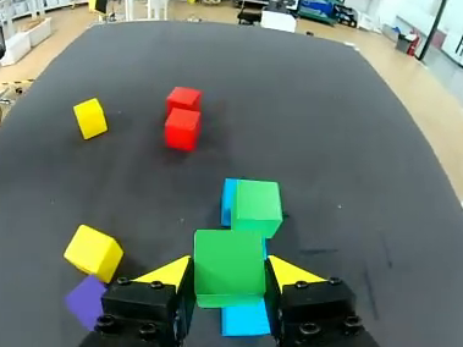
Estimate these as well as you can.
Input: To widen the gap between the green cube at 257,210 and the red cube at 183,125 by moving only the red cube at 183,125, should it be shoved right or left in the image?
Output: Left.
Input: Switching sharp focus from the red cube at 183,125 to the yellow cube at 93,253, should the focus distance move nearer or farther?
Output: Nearer.
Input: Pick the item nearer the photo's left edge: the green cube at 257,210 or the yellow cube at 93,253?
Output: The yellow cube.
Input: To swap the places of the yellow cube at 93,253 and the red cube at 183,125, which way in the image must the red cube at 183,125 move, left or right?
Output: Left.
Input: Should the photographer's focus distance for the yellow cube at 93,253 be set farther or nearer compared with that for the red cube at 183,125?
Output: Nearer.
